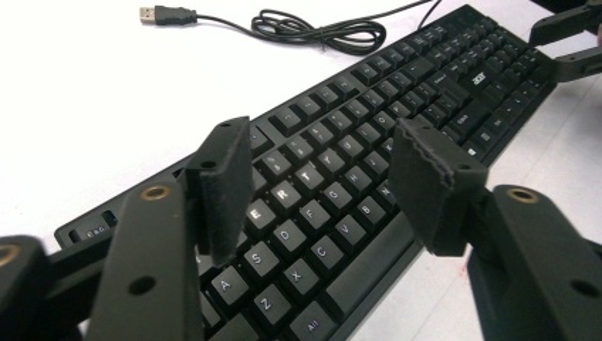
Distance from camera to the spot at (524,67) minus distance to the spot at (419,141): what is it in cm? Round it. Answer in JSON.
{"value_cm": 20}

what depth is the spot at (300,256) at
Give it in cm. Round it. Answer in JSON.
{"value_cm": 16}

Depth estimate for the spot at (494,321), please. Give it in cm. Round it. Answer in JSON.
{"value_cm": 7}

Which is the more distant of the spot at (531,243) and the spot at (355,256)? Answer in JSON.
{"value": "spot at (355,256)"}

How far does the camera sit from the spot at (81,188) in cm? Round it. Answer in JSON.
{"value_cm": 17}

Distance of the spot at (300,256) relative to the spot at (531,243) in cm? Round it. Answer in JSON.
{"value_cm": 11}

